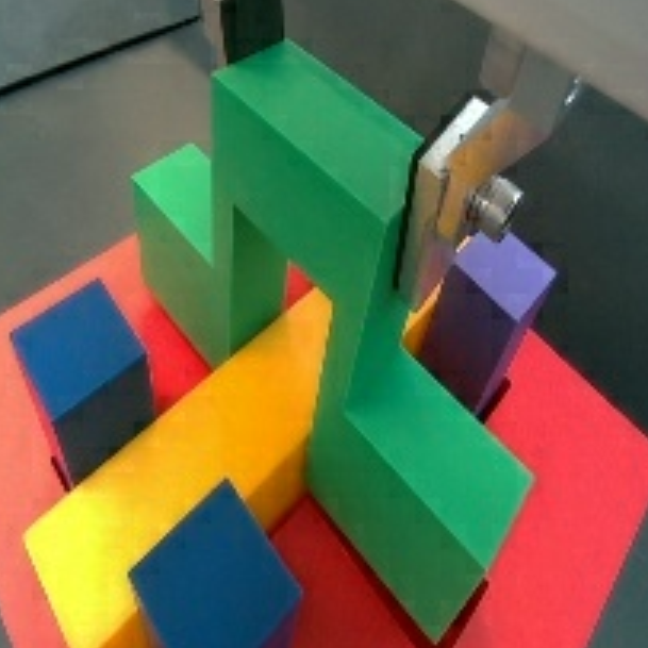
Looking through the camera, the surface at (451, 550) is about 13.7 cm away.
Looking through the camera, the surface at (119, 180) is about 34.3 cm away.
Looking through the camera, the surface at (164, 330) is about 22.0 cm away.
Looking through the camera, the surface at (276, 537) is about 18.4 cm away.
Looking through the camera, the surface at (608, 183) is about 27.7 cm away.
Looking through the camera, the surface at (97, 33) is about 40.9 cm away.
